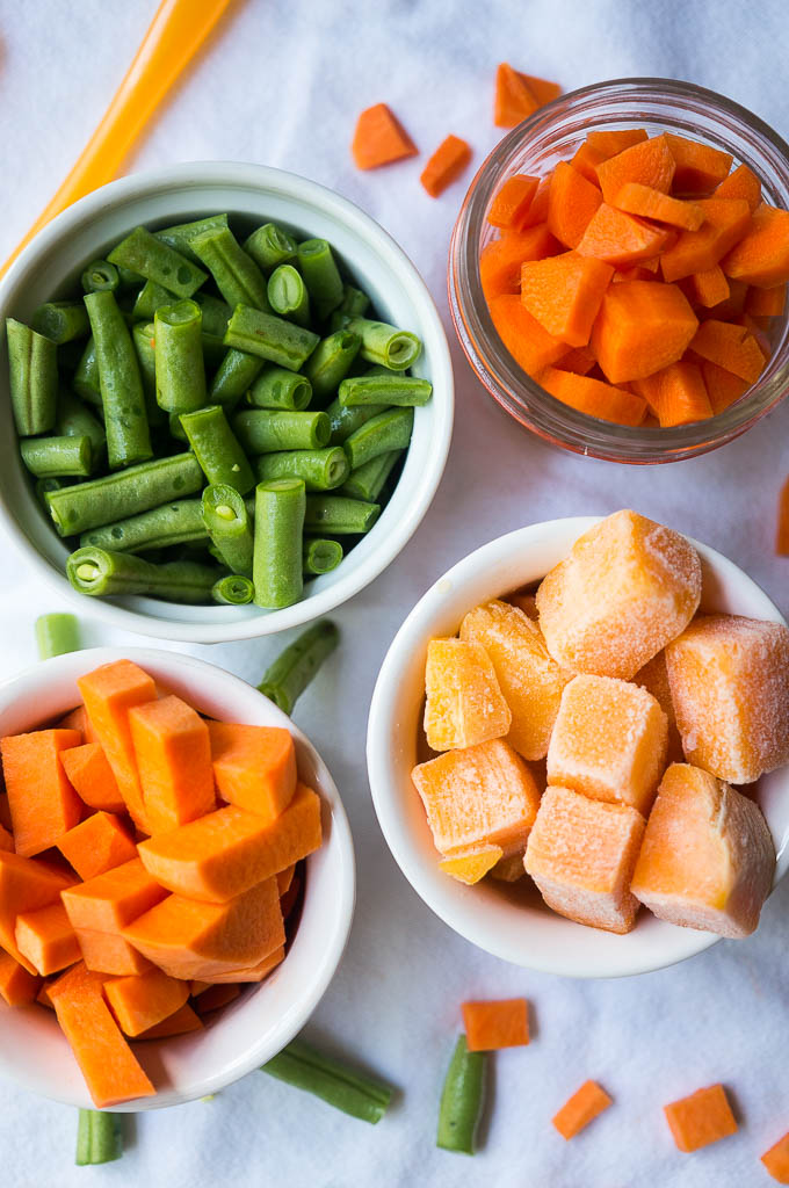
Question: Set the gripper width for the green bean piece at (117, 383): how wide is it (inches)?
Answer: 0.3 in

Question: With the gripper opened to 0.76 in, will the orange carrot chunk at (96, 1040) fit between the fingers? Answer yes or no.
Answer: yes

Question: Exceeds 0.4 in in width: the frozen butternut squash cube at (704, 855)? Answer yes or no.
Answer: yes

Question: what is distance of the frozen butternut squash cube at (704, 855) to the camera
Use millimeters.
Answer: 269 mm

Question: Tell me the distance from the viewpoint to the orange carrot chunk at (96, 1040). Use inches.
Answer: 11.3 in

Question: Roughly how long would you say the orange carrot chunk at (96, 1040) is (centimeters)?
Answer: 2.6 cm

